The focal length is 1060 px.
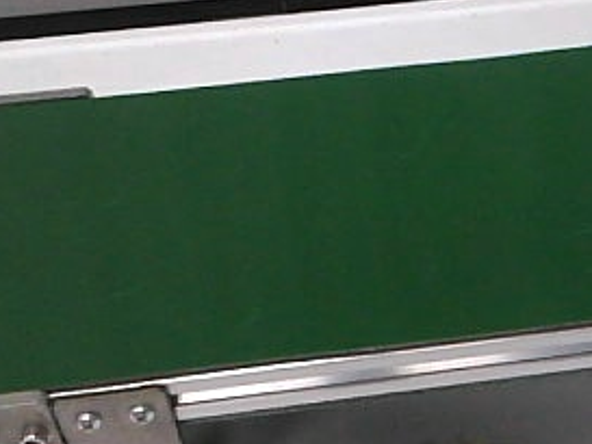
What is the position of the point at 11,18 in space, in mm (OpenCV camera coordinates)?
(-150, -109, 608)

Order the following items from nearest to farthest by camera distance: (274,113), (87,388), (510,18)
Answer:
(87,388) < (274,113) < (510,18)

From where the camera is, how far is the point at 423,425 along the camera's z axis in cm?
38.8

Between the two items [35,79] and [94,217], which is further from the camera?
[35,79]

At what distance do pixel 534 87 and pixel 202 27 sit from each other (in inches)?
9.42

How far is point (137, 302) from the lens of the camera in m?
0.35

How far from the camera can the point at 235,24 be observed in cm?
59.7

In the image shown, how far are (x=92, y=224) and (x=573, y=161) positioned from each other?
17.2 centimetres

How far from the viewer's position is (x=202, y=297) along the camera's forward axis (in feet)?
1.15

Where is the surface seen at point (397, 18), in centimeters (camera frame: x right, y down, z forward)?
(5.6, -11.2, 58.7)

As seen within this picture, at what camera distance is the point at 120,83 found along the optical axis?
0.57 metres

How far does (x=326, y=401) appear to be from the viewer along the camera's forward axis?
336 mm

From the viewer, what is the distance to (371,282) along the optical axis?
0.35m

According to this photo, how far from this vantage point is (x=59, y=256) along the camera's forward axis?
0.37 metres

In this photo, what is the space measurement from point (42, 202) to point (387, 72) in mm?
141

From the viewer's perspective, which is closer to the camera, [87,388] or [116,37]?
[87,388]

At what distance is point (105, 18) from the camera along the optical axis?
24.01 inches

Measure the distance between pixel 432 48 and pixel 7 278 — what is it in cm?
27.7

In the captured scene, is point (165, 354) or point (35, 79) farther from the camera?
point (35, 79)

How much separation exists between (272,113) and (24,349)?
13.4cm

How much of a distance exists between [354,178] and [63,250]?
102 mm

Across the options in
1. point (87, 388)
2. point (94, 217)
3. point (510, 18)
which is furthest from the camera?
point (510, 18)

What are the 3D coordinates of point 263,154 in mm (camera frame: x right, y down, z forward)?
(-12, -25, 402)
